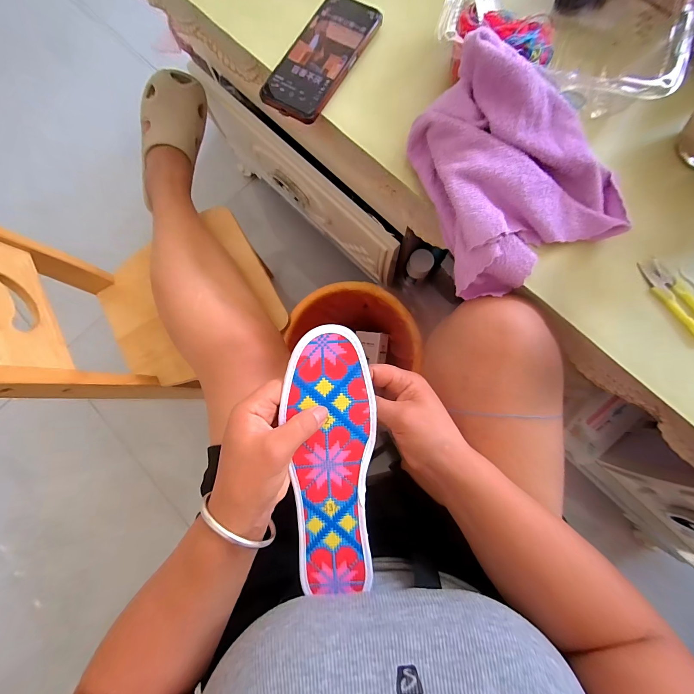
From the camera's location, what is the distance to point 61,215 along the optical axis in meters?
1.69

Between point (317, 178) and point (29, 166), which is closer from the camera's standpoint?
point (317, 178)

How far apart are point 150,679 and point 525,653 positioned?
0.912 feet

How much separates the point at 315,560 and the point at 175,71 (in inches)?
31.51

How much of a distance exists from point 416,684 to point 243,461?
0.18 metres

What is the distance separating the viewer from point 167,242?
19.17 inches

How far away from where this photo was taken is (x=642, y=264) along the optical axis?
314mm

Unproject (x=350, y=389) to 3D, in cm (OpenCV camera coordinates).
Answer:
(0.3, 3.8, 27.8)

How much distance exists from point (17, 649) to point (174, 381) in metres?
1.42

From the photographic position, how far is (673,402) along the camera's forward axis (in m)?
0.29

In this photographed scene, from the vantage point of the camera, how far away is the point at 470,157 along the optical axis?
11.75 inches

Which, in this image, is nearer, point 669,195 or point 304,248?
point 669,195

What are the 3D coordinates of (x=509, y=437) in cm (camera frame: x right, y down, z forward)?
(16.0, 8.9, 30.6)

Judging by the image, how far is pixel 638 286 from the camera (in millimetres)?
312

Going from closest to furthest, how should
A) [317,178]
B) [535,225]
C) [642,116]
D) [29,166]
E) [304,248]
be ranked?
[535,225] < [642,116] < [317,178] < [304,248] < [29,166]

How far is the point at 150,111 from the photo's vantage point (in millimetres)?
573

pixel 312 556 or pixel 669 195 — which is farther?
pixel 669 195

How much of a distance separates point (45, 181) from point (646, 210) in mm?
2386

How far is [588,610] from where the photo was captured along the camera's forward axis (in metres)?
0.24

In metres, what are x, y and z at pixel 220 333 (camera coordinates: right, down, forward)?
(-0.172, -0.018, 0.424)

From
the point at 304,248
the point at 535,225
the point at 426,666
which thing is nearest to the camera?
the point at 426,666

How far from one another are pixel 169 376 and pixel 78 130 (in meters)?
1.99

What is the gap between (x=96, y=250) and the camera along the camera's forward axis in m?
1.85
